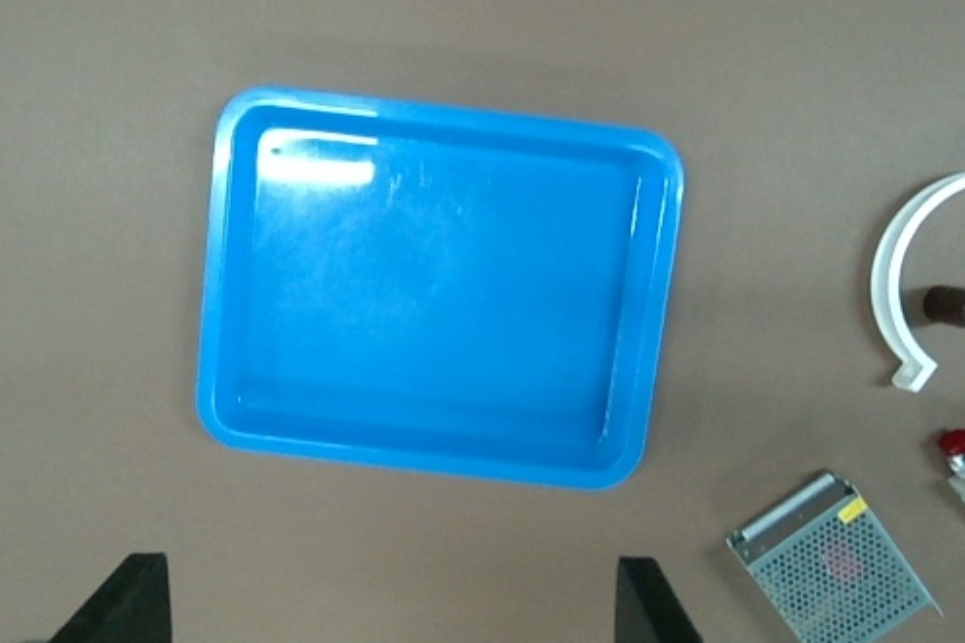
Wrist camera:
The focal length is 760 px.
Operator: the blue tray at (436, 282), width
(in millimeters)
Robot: 332
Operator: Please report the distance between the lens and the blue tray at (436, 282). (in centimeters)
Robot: 57.1
